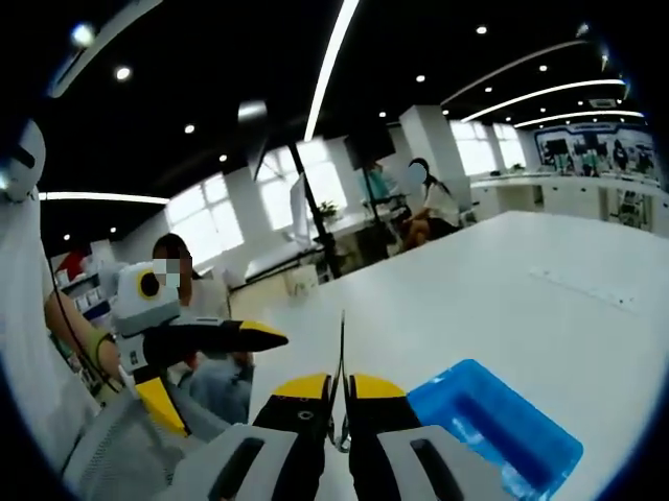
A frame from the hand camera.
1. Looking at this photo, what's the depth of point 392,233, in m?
Maybe 2.244 m.
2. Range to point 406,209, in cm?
Looks like 221.4 cm.
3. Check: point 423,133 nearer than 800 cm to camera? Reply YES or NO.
YES
